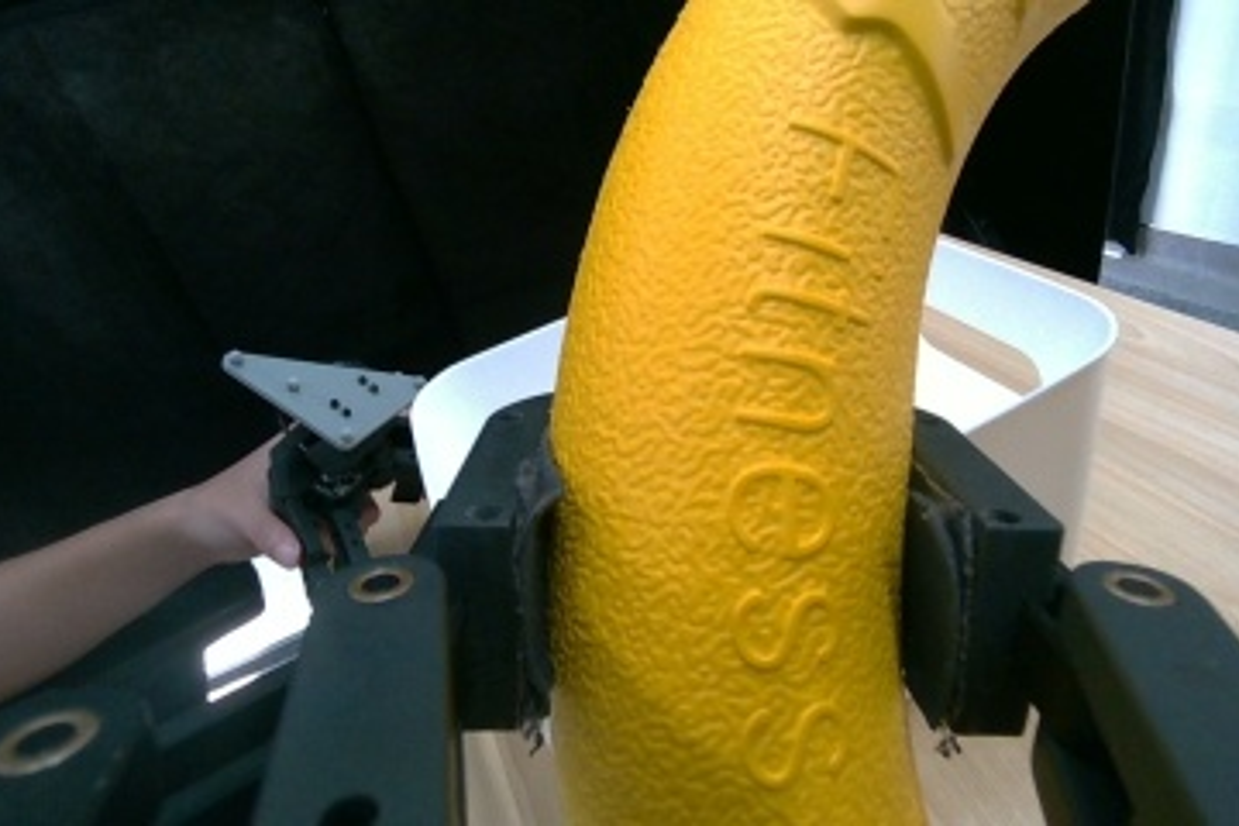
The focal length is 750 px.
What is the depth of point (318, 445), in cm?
37.1
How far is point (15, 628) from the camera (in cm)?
44.9
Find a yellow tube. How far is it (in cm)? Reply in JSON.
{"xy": [734, 404], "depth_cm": 7.4}
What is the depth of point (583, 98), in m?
1.30
